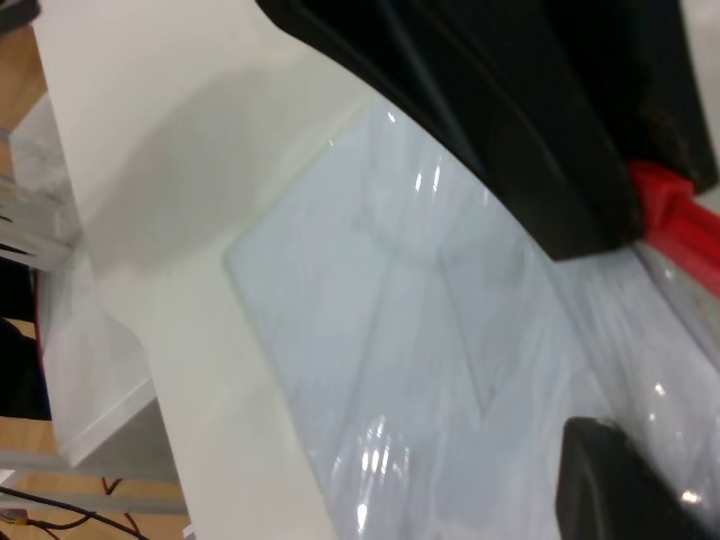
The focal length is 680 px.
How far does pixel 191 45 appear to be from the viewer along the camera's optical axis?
46.9 centimetres

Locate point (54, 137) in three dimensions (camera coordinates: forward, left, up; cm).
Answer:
(118.4, 51.3, 23.7)

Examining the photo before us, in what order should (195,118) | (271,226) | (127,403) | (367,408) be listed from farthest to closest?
(127,403) > (195,118) > (271,226) > (367,408)

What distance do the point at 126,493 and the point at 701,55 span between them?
39.30 inches

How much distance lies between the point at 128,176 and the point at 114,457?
58.2cm

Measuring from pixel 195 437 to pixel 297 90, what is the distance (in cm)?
20.2

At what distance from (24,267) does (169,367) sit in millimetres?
799

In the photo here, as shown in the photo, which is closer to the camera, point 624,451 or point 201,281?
point 624,451

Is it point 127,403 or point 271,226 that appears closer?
point 271,226

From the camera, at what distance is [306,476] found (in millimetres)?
322

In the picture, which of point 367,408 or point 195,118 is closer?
point 367,408

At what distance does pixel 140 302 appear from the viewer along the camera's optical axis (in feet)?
1.41

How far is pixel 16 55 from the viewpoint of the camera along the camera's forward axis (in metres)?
2.28

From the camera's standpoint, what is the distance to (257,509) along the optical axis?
334 millimetres

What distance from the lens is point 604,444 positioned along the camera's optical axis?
10.9 centimetres

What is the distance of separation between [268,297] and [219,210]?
74 millimetres

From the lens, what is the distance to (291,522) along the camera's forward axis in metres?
0.32

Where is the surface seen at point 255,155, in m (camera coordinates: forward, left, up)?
(0.401, 0.057, 0.070)

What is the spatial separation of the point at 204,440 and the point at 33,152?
1.03 meters

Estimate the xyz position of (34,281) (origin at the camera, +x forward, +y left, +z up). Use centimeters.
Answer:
(107.9, 49.9, -0.9)

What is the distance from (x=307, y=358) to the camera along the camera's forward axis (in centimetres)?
33.9

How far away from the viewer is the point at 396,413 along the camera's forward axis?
307mm

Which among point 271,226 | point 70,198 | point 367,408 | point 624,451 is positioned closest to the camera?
point 624,451
